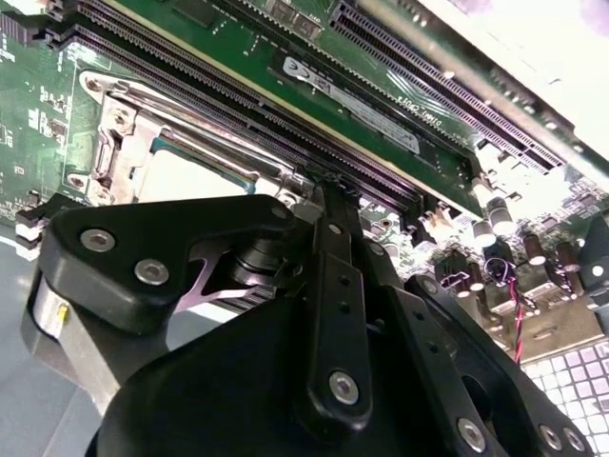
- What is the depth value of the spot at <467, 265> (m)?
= 0.178
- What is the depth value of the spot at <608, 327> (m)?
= 0.149
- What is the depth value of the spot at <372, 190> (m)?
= 0.147
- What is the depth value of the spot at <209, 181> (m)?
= 0.150
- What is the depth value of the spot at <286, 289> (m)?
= 0.103
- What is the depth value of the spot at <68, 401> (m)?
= 0.177
